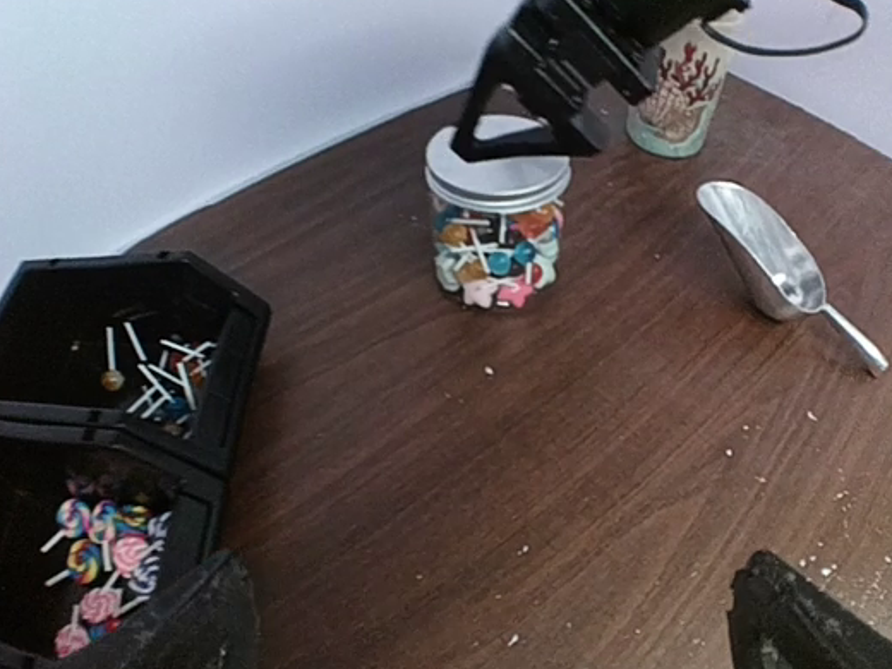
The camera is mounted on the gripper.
**Question:** Relative to the gripper, how far over to the left or right is the black three-part bin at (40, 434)?
**Answer:** left: 8.8 in

**Question:** What lateral offset separates the metal scoop from the gripper's fingertips?
**Answer:** right: 7.6 in

**Question:** vertical gripper-frame offset to the silver lid?
**Answer:** up: 0.5 in

**Question:** The black three-part bin: still ahead of the fingertips after they advance 6.4 in in the direction they face?
**Answer:** nope

**Question:** Along the approach vector, what's the offset from the TCP to the silver lid?
**Answer:** 9.7 in

